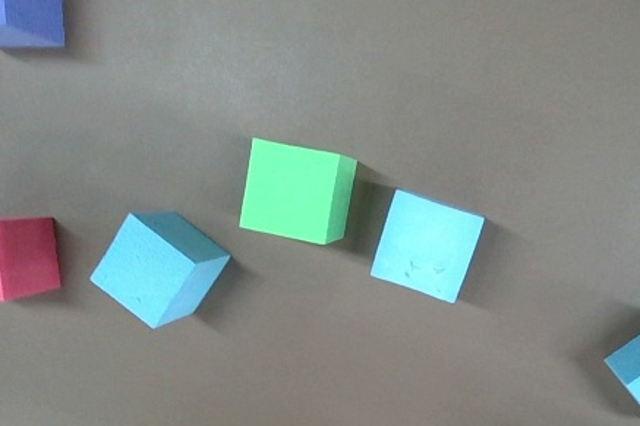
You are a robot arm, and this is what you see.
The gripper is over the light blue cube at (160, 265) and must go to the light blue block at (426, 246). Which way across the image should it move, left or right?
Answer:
right
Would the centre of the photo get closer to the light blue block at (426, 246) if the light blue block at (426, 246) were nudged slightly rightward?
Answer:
no
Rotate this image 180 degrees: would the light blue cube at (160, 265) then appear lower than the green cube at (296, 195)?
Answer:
no
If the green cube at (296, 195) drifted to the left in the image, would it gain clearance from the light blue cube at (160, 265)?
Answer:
no
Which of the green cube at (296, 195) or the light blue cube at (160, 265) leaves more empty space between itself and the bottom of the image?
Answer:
the green cube
